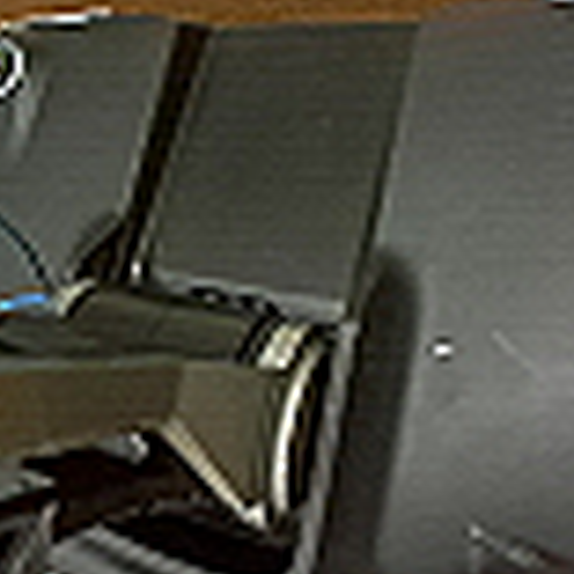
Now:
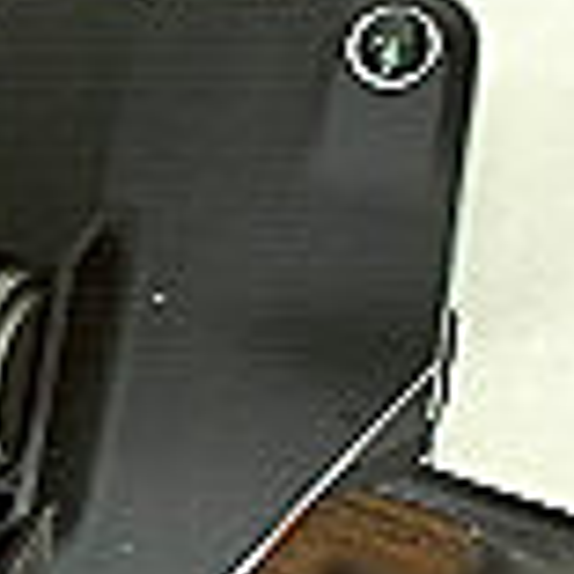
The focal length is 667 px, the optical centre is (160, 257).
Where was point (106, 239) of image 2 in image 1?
[384, 289]
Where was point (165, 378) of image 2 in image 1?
[459, 441]
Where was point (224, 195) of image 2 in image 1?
[519, 240]
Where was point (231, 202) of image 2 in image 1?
[529, 248]
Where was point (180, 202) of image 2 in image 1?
[466, 248]
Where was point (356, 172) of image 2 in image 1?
out of view
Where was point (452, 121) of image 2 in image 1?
out of view
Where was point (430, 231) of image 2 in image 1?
out of view
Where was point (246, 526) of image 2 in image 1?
out of view
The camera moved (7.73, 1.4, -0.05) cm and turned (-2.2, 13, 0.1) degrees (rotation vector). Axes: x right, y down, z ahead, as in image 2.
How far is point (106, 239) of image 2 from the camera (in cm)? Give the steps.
In image 1: (384, 289)
Lens distortion: small
With the camera's turn undone = (384, 289) rotated by (2.2, -13, -0.1) degrees = (225, 262)
Disparity in x = 225 - 106 = 119 px
Pixels from centre = 225 - 160 = 65 px
Depth = (focal length * move right - pixels from centre * move ahead) / disparity = (667 * 7.73 - 65 * (-0.05)) / 119 = (5155.91 - (-3.25)) / 119 = 5159.16 / 119 = 43.4 cm
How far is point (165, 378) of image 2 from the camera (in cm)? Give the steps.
In image 1: (459, 441)
Lens distortion: small
With the camera's turn undone = (459, 441) rotated by (2.2, -13, -0.1) degrees = (290, 402)
Disparity in x = 290 - 165 = 125 px
Pixels from centre = 290 - 160 = 130 px
Depth = (focal length * move right - pixels from centre * move ahead) / disparity = (667 * 7.73 - 130 * (-0.05)) / 125 = (5155.91 - (-6.5)) / 125 = 5162.41 / 125 = 41.3 cm
